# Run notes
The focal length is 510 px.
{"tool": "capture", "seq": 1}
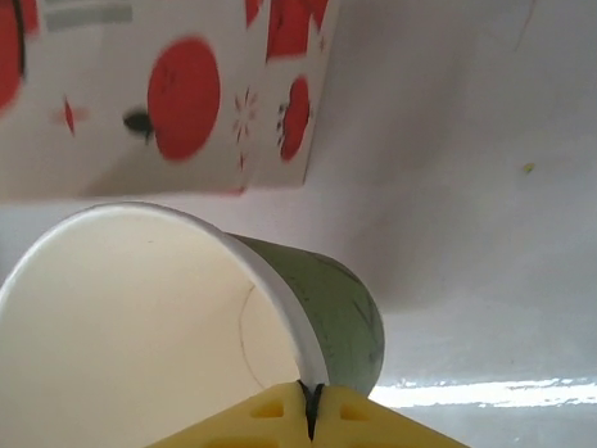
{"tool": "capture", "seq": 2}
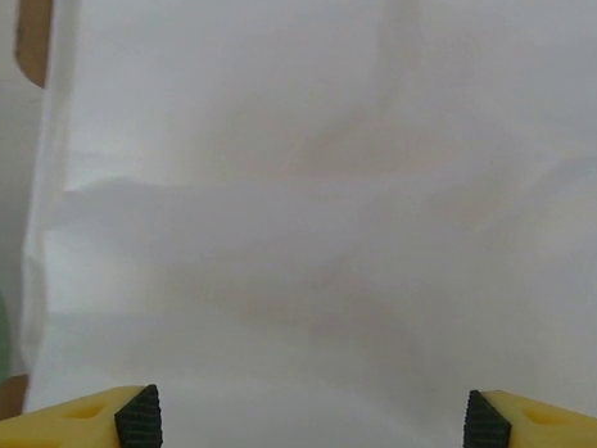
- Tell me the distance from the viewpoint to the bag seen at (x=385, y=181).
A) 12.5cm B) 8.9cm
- A)
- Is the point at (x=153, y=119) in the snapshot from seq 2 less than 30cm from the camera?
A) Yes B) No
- A)
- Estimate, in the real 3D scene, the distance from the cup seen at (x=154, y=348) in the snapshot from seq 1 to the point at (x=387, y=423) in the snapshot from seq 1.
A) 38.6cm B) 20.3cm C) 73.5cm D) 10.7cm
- D)
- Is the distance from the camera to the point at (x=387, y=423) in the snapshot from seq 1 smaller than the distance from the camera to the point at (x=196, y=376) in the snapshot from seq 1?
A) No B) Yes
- B)
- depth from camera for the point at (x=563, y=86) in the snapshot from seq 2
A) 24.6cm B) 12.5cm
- B)
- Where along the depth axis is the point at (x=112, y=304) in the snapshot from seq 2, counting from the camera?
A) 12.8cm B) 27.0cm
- A)
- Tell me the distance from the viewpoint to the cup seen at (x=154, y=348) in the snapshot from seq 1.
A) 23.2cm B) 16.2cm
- B)
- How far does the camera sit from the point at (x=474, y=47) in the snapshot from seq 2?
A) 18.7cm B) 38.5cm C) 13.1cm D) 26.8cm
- C)
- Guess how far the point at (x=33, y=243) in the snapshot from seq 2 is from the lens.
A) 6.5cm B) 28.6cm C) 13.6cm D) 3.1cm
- C)
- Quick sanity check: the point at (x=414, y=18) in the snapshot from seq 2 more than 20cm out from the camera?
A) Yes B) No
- B)
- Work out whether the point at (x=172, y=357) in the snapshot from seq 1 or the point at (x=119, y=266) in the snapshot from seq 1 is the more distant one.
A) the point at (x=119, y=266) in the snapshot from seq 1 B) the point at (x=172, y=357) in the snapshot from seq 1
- B)
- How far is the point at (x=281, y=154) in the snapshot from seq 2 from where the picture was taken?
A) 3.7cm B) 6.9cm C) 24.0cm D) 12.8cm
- D)
